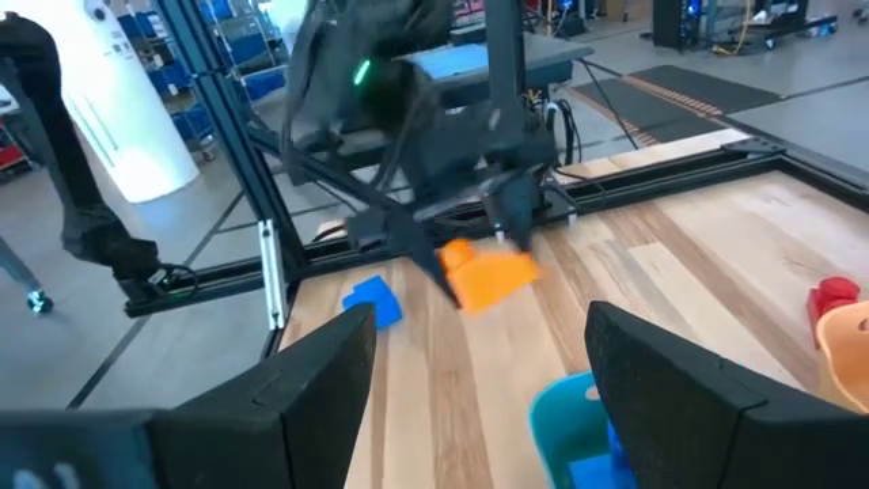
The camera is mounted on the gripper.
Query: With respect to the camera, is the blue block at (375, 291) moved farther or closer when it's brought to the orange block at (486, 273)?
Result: closer
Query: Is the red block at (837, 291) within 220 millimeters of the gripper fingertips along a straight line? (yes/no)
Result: No.
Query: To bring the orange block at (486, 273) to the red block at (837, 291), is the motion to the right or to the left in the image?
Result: right
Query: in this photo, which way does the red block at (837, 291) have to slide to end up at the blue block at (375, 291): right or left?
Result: left
